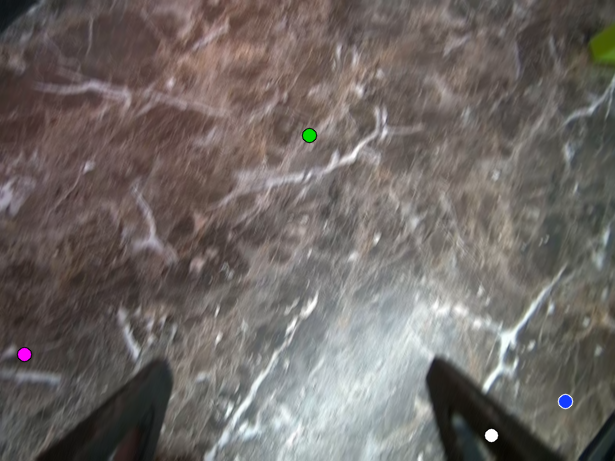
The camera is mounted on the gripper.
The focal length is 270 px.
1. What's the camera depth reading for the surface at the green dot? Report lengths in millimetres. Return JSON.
{"value_mm": 259}
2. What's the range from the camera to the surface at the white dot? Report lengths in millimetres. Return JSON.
{"value_mm": 70}
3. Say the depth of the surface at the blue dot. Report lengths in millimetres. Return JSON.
{"value_mm": 266}
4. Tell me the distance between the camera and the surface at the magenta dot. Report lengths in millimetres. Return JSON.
{"value_mm": 196}
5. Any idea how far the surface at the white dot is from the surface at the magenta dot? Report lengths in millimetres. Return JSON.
{"value_mm": 291}
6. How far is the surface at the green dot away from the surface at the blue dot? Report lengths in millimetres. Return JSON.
{"value_mm": 338}
